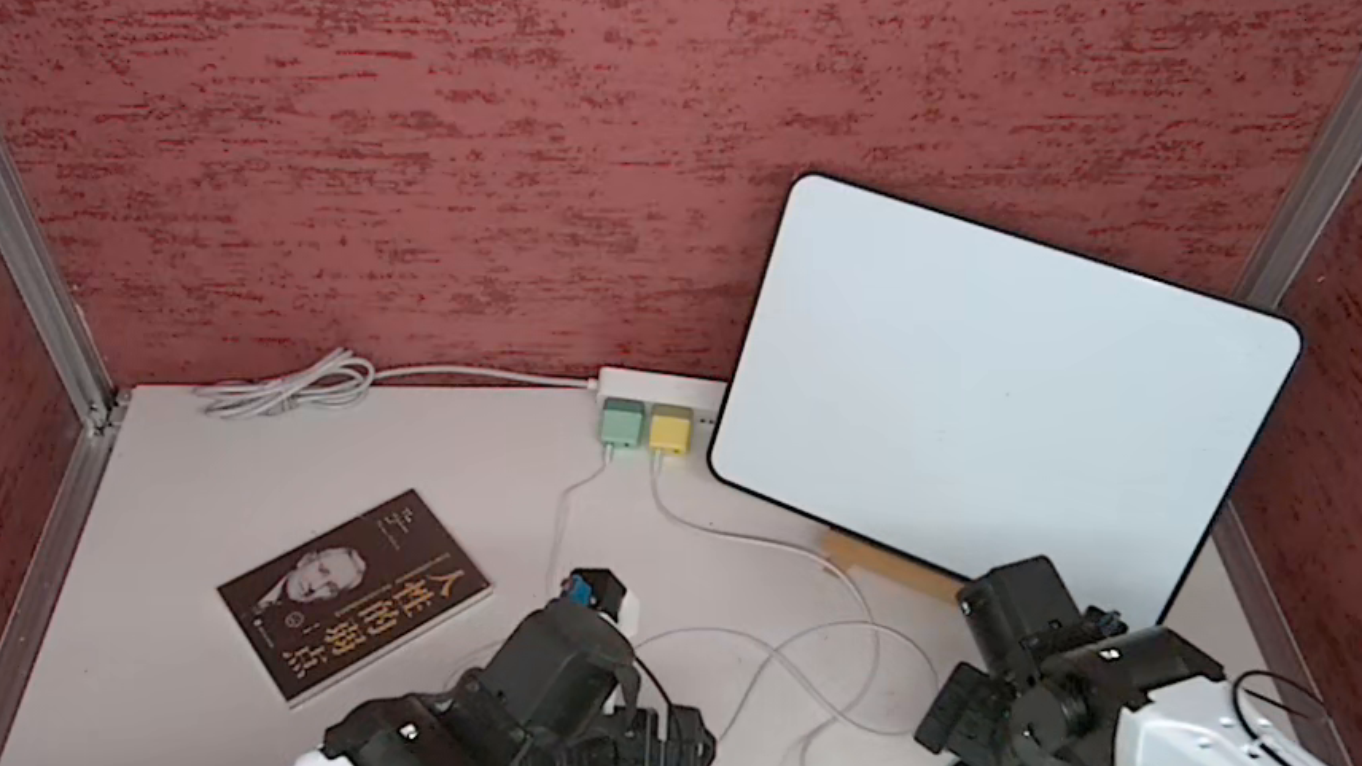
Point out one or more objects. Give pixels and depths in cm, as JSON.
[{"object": "dark portrait book", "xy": [319, 605], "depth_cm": 104.6}, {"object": "white power strip cord", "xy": [333, 381], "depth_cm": 121.9}, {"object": "wooden tablet stand", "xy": [872, 562], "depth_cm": 105.5}, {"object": "green charger plug", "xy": [622, 419], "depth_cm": 118.2}]
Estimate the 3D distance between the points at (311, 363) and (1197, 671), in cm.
89.0
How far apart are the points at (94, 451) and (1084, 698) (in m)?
1.020
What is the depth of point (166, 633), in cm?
103.9
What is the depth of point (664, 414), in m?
1.183
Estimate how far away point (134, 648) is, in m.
1.035
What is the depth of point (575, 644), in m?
0.586
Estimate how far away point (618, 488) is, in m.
1.161
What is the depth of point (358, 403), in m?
1.223
